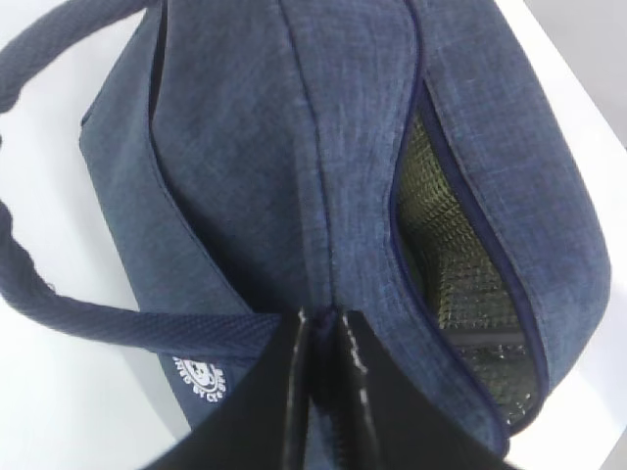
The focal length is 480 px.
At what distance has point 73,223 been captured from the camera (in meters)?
0.239

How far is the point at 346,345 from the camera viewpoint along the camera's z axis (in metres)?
0.097

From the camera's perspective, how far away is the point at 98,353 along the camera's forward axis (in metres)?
0.231

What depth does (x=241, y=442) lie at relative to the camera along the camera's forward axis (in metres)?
0.067

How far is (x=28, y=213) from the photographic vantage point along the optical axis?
0.232m

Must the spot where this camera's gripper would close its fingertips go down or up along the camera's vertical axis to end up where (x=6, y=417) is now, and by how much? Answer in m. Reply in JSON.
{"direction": "down", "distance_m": 0.052}

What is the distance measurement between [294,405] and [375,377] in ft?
0.053

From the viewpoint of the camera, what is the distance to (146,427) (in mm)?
228

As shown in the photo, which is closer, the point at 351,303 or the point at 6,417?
the point at 351,303

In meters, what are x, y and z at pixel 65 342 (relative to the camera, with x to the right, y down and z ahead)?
(-0.115, 0.057, 0.226)

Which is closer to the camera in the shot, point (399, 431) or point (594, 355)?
point (399, 431)

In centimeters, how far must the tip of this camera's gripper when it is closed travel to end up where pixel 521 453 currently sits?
28.4

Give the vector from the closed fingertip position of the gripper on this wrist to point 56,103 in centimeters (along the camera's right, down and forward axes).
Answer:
(-13.9, -9.3, 13.8)

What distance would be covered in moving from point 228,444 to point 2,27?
27.8 cm

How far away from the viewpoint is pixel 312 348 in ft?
0.341

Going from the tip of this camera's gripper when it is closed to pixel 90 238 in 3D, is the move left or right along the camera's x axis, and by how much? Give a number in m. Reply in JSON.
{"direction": "left", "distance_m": 0.113}

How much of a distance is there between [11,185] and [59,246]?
0.037 meters

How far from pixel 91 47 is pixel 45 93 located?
4.2cm

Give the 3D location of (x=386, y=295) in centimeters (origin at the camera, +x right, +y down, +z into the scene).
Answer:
(1.8, 1.9, 12.0)

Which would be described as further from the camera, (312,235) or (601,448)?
(601,448)

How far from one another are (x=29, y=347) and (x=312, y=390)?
16.9 cm

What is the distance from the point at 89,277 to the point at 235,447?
0.194 m

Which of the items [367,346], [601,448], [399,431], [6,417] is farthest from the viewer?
[601,448]

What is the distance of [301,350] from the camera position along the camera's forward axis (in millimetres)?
95

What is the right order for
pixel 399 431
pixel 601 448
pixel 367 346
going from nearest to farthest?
pixel 399 431
pixel 367 346
pixel 601 448

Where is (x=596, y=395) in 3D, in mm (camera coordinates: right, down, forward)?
(224, 140, 386)

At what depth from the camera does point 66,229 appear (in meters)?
0.237
